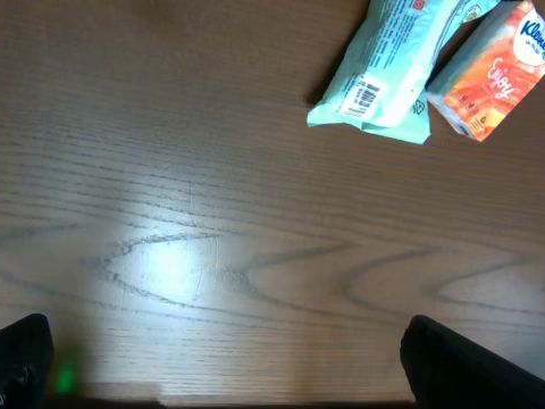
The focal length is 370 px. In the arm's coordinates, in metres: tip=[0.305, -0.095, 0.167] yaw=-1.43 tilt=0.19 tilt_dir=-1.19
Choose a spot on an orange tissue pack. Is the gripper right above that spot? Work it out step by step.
Orange tissue pack: at (511, 51)
Spot straight below the gripper: (177, 151)
Error right in the image ≈ 0.203 m
Error up in the image ≈ 0.067 m
Image right, in the arm's axes = (cos(yaw), sin(yaw)) = (cos(-1.43), sin(-1.43)) = (0.140, -0.990)
Image up, in the arm's axes = (-sin(yaw), cos(yaw)) = (0.990, 0.140)
Move = error right * image right + error up * image up = 0.203 * (0.140, -0.990) + 0.067 * (0.990, 0.140) = (0.095, -0.192) m
New position = tip + move = (0.305, -0.095) + (0.095, -0.192) = (0.400, -0.287) m
Distance to move = sqrt(0.095^2 + (-0.192)^2) = 0.214 m
Lined up (within 0.02 m)? 0.214 >= 0.02, so no
